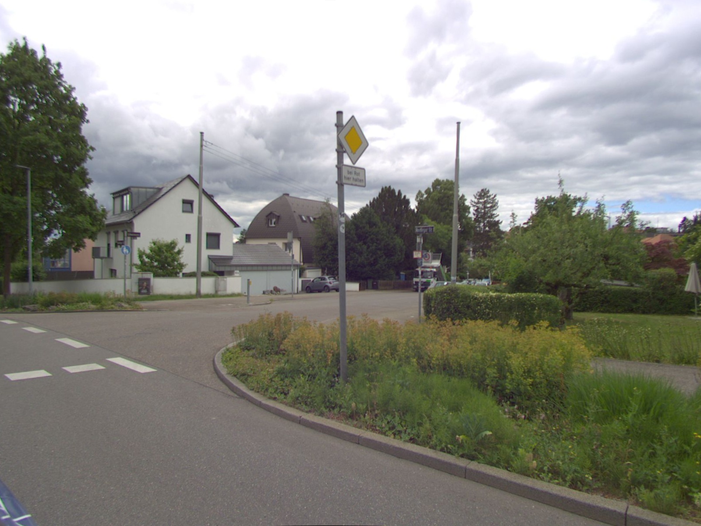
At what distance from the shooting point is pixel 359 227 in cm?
4529

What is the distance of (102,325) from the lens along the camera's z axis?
12580 millimetres

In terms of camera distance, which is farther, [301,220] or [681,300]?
[301,220]

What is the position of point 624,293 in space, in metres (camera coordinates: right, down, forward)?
(12.72, 1.36, 20.94)

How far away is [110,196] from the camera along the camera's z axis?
37178mm

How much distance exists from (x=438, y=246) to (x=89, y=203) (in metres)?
43.5

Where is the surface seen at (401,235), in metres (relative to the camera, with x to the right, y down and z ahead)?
(6.20, -3.30, 54.18)

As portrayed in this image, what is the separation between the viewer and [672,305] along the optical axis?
65.4 feet

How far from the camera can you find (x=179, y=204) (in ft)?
108

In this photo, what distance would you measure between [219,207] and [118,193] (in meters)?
8.69

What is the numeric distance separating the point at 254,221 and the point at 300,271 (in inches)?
558

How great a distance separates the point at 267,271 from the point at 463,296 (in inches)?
1131

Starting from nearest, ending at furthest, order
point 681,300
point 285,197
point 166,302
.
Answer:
1. point 681,300
2. point 166,302
3. point 285,197

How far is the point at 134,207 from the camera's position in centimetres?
3363

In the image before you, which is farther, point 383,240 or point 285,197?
point 285,197

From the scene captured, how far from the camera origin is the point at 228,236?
35.7 meters

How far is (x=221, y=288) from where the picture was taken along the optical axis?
26272 mm

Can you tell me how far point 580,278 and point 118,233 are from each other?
33.2 m

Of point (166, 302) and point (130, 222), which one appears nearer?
point (166, 302)

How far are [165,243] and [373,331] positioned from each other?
25.1 m

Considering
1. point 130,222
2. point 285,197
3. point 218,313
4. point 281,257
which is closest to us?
point 218,313

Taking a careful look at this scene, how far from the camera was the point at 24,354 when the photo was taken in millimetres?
7919

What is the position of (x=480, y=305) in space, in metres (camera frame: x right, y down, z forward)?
(3.01, 0.96, 10.32)
